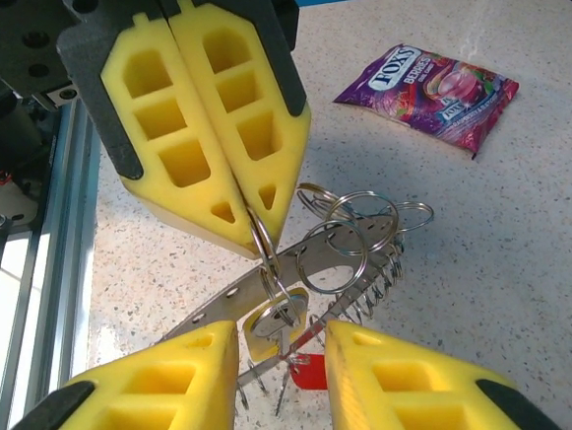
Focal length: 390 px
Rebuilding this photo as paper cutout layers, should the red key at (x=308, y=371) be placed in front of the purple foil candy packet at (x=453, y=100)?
yes
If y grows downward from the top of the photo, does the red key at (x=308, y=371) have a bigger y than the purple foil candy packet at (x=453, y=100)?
yes
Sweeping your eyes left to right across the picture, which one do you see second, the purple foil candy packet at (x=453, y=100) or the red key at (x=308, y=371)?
the purple foil candy packet
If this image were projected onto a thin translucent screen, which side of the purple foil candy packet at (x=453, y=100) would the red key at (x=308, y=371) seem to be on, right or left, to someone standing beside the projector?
left
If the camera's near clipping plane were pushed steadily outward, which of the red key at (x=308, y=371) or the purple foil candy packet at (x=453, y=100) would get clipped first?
the red key
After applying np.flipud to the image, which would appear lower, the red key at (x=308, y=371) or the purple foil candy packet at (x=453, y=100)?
the purple foil candy packet
